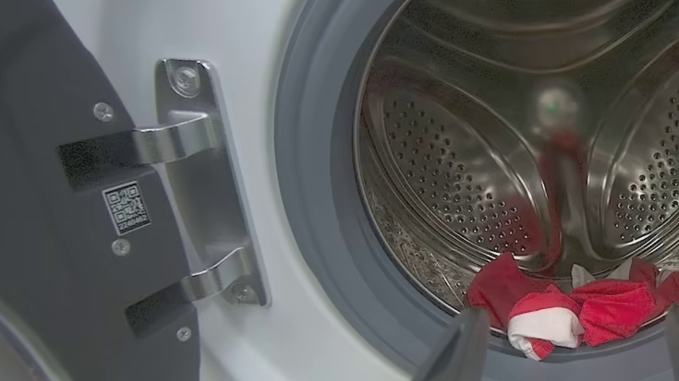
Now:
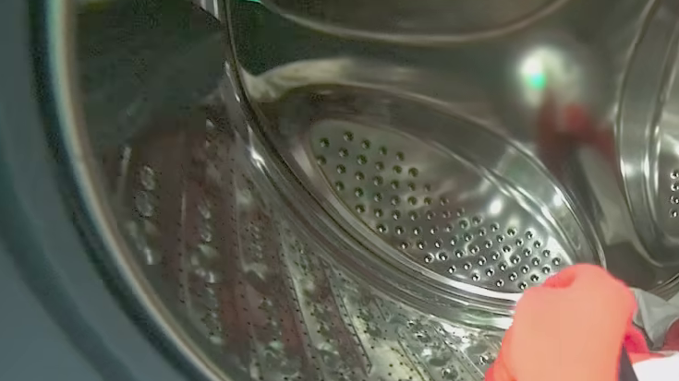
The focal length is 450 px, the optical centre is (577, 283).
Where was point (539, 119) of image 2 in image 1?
[544, 132]
